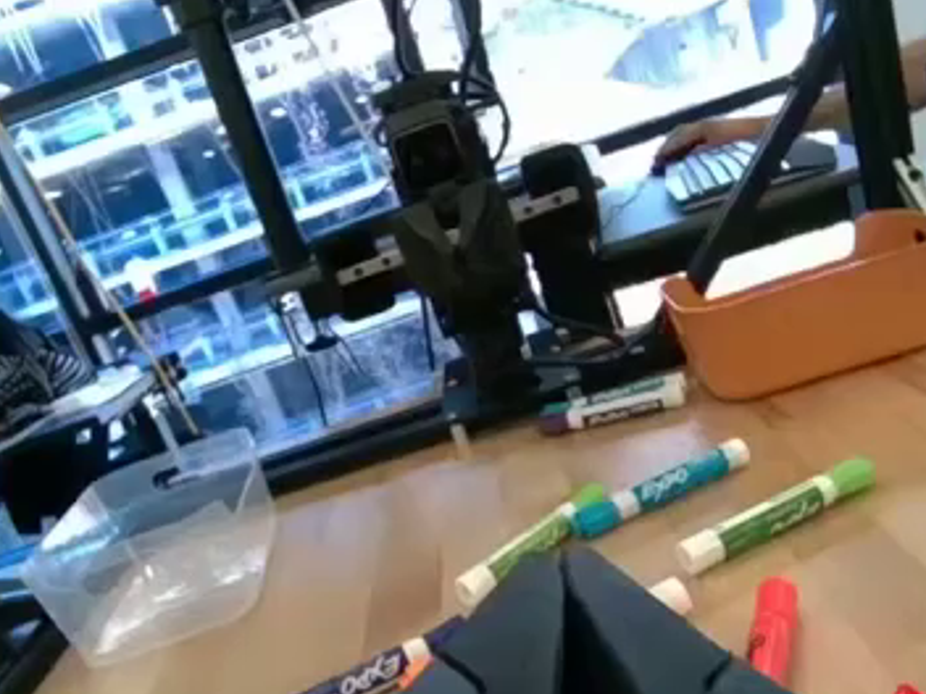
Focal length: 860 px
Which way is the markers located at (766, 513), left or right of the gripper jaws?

The markers located at (766, 513)? right.

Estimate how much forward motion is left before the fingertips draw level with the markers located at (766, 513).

It's 30.9cm.

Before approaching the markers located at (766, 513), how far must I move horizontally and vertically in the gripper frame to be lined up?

Move 13.6cm right and 13.4cm down.

